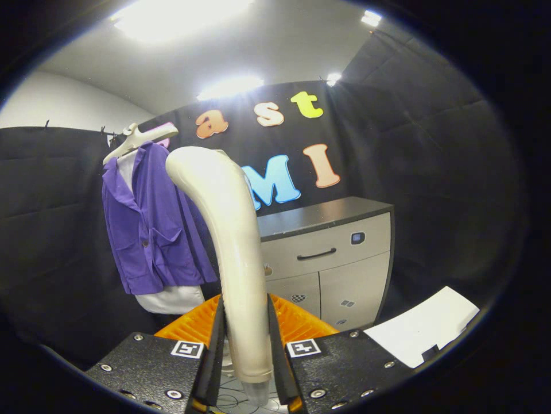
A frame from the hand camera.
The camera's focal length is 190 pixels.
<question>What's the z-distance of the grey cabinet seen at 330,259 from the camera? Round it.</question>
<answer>Maybe 0.52 m.</answer>
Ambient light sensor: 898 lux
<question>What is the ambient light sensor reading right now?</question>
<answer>898 lux</answer>
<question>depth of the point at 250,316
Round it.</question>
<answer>It's roughly 0.10 m from the lens.</answer>
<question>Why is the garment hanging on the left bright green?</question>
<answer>It isn't green; the garment hanging on the left is purple, with white beneath it.</answer>
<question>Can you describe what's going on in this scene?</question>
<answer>A gripper is holding a long, curved, cream-coloured object upright in front of the camera. Behind it, a purple jacket-like garment hangs on the left over something white, and a cabinet stands against black fabric walls. Colourful letters decorate the back wall, and bright lights shine from the ceiling.</answer>
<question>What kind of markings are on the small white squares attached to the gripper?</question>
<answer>They have black, blocky patterns that look like printed tracking markers.</answer>
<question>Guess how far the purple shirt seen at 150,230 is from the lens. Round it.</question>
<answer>Somewhere near 0.49 m.</answer>
